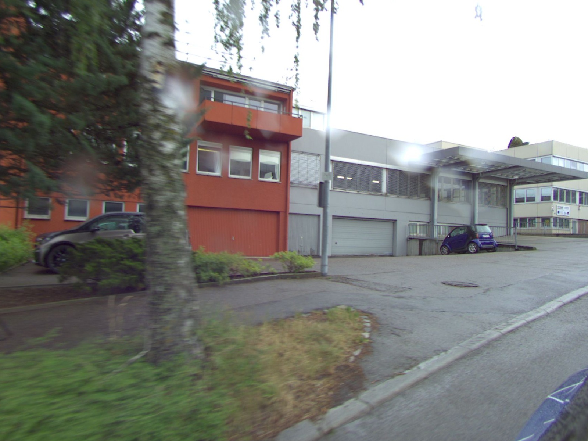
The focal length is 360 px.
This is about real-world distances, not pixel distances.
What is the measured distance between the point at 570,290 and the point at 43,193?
9.84m

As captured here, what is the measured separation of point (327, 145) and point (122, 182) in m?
18.2

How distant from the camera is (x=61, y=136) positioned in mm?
5121

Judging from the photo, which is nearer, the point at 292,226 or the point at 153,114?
the point at 153,114

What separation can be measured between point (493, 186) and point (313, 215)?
1730 cm

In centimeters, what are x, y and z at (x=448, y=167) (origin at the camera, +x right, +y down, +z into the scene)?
(1093, -364, 2675)

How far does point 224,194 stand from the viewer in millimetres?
19014

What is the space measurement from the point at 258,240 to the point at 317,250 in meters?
4.43

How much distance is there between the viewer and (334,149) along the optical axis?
76.7 feet

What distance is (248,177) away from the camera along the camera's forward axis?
1970 cm

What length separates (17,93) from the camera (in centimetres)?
352

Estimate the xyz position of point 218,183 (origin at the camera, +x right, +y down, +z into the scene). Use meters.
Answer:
(-3.98, -1.86, 18.85)

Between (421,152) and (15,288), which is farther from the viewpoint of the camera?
(421,152)

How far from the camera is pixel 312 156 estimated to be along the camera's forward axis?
73.9 feet

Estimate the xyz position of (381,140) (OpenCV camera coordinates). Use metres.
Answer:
(5.92, -5.24, 25.26)

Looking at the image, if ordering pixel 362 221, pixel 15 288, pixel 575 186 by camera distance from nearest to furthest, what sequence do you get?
pixel 15 288 → pixel 362 221 → pixel 575 186

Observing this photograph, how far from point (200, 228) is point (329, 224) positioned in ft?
27.5

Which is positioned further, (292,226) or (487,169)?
(487,169)

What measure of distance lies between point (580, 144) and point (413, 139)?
2837 cm

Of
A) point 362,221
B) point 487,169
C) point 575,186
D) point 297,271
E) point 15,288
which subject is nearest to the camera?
point 15,288

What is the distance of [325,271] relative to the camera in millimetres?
8750

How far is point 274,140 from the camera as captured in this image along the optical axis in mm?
20484

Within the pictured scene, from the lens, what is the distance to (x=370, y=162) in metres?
24.7
